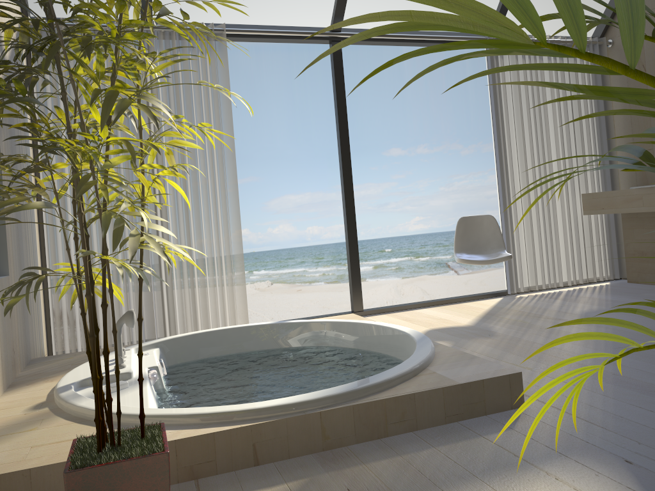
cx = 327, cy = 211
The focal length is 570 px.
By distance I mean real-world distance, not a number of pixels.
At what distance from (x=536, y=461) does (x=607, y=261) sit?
12.1ft

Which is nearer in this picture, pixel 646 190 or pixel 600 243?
pixel 646 190

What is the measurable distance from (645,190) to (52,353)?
4.14 metres

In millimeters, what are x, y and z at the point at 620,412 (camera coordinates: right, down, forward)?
(978, 671, 1893)

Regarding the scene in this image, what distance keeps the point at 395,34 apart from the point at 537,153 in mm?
1515

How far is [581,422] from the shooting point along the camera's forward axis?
1.83m

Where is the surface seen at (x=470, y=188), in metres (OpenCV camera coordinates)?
(3.76, -0.61, 14.90)

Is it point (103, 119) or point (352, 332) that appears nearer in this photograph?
point (103, 119)

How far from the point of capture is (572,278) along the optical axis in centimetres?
466

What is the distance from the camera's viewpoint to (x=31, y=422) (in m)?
1.90

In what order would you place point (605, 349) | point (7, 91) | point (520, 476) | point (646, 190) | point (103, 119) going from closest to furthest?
point (103, 119) → point (7, 91) → point (520, 476) → point (605, 349) → point (646, 190)

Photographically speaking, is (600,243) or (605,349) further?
(600,243)

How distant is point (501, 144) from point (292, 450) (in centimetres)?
337

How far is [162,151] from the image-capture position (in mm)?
3644

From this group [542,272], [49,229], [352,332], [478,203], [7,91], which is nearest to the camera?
[7,91]

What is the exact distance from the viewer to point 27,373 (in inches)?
104

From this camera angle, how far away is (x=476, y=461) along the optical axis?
161 cm

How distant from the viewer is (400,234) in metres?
14.9

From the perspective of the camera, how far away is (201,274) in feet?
12.2

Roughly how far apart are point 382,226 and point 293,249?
241cm

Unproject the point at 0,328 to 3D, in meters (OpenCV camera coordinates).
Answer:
(-1.36, 0.49, 2.36)

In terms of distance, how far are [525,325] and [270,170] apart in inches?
453

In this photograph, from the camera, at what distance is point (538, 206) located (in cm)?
461
